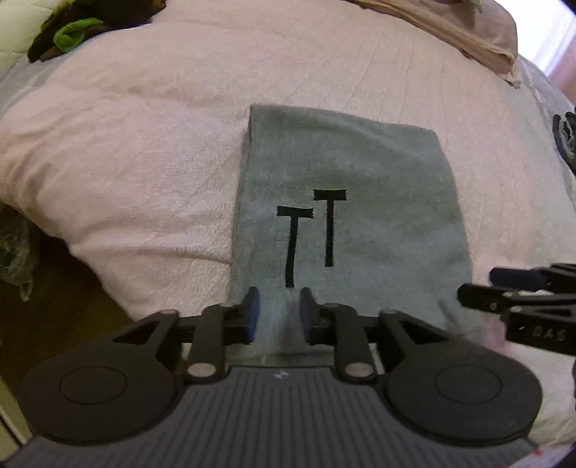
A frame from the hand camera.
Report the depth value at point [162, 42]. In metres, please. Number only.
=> 0.330
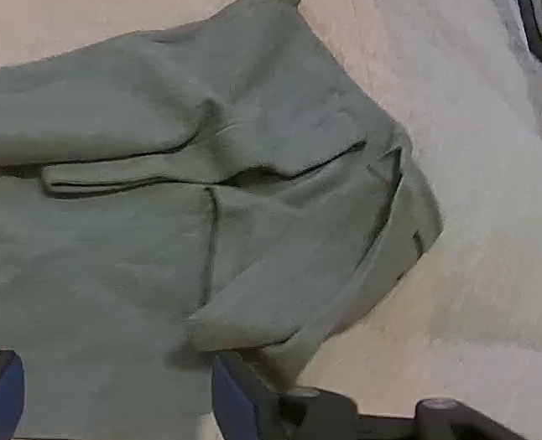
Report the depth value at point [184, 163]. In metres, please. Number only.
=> 0.473
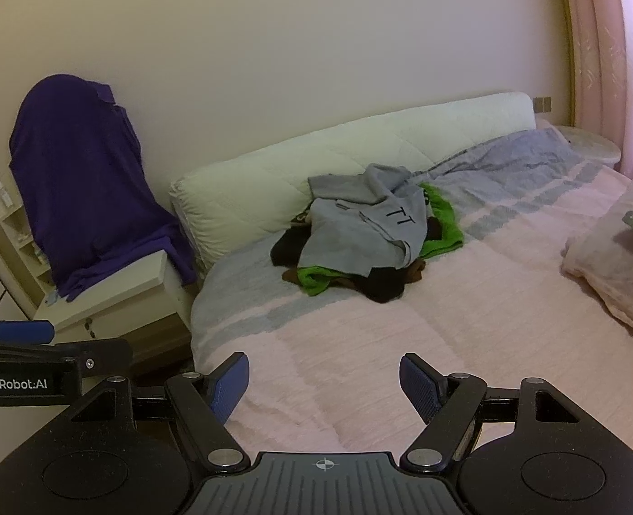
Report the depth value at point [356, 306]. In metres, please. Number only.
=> 0.699
